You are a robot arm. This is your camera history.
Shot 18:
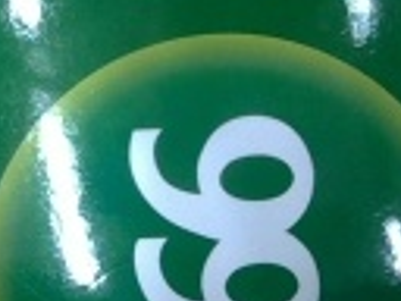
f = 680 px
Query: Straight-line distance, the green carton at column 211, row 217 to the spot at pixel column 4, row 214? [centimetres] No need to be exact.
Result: ~2 cm
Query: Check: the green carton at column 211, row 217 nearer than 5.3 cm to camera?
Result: No.
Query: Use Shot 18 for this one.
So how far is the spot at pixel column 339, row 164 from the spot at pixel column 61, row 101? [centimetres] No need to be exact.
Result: Best guess: 3 cm.
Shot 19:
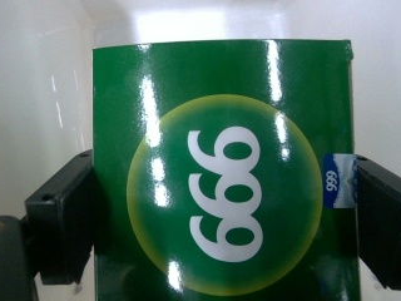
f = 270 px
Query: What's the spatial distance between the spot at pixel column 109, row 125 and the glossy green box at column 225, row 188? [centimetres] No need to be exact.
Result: Around 4 cm, point to point.
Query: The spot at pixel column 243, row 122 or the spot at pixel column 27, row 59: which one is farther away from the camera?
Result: The spot at pixel column 27, row 59 is further away.
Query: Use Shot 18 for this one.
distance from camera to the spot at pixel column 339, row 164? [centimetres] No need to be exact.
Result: Looks like 8 cm.
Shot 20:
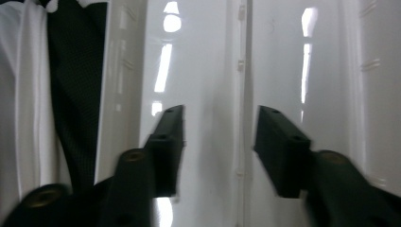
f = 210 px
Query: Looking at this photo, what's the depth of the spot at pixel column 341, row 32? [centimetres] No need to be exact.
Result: Around 14 cm.
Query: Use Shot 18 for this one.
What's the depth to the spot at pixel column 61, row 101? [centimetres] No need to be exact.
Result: Depth: 8 cm.
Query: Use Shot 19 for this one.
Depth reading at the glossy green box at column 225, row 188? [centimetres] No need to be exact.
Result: About 8 cm from the camera.
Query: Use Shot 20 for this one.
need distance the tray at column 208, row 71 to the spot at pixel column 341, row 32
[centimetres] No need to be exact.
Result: Somewhere around 10 cm.
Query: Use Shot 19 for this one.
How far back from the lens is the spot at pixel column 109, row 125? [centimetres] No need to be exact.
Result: Approximately 8 cm.
